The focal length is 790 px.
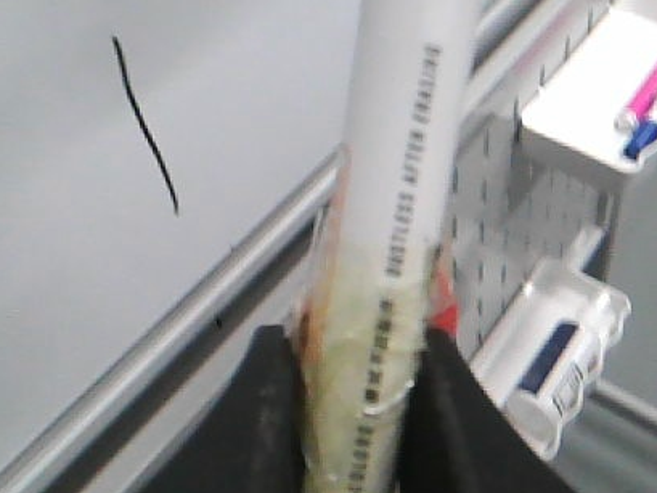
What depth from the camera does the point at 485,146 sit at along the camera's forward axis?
0.51 m

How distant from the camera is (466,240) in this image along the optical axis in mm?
548

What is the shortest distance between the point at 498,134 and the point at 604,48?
0.512 feet

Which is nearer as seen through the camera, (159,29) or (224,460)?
(224,460)

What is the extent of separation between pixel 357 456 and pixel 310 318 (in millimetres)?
19

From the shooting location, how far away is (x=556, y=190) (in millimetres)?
688

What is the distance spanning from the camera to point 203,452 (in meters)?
0.08

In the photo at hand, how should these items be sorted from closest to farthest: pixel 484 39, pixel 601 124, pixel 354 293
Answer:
1. pixel 354 293
2. pixel 484 39
3. pixel 601 124

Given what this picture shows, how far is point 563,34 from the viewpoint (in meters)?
0.55

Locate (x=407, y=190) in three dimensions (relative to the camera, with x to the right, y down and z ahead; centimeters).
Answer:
(1.0, -0.7, 9.6)

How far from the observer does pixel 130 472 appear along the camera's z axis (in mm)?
326

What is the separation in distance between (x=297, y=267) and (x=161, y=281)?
98 mm

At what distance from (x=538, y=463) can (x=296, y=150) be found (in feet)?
0.82

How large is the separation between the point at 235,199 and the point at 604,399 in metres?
0.96

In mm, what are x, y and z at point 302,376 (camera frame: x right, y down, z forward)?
(-3, 17, 108)

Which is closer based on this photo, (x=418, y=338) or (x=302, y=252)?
(x=418, y=338)

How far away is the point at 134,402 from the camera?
315 millimetres

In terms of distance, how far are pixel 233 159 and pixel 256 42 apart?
44 mm

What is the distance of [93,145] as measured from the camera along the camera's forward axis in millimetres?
236

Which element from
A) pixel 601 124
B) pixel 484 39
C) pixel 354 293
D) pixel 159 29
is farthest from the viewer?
pixel 601 124

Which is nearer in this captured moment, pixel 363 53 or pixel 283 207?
pixel 363 53

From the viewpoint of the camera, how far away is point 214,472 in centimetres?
7.9

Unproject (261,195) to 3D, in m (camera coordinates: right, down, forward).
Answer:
(-0.027, -0.020, 0.314)
